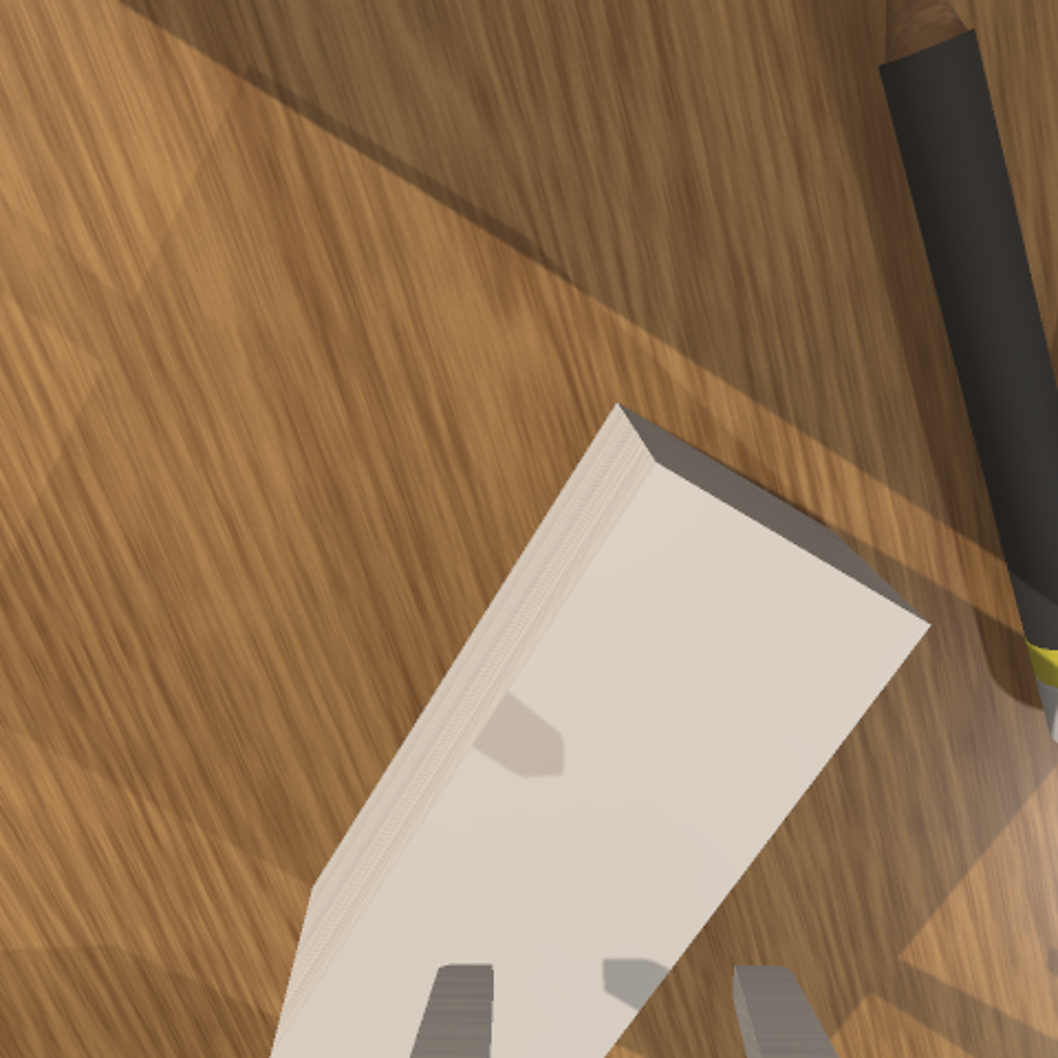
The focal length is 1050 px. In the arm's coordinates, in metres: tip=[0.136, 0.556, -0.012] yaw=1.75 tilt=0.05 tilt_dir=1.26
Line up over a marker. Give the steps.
Marker: at (1003, 366)
Spot straight below the gripper: (598, 890)
Offset right in the image ≈ 0.065 m
Offset up in the image ≈ 0.072 m
Image right, in the arm's axes = (cos(yaw), sin(yaw)) = (cos(1.75), sin(1.75)) = (-0.178, 0.984)
Image up, in the arm's axes = (-sin(yaw), cos(yaw)) = (-0.984, -0.178)
Move = offset right × image right + offset up × image up = 0.065 × (-0.178, 0.984) + 0.072 × (-0.984, -0.178) = (-0.082, 0.051) m
Target = tip + move = (0.136, 0.556) + (-0.082, 0.051) = (0.054, 0.607) m
Length of the move = √((-0.082)² + 0.051²) = 0.097 m
Lined up to begin with (within 0.02 m)? 0.097 ≥ 0.02, so no
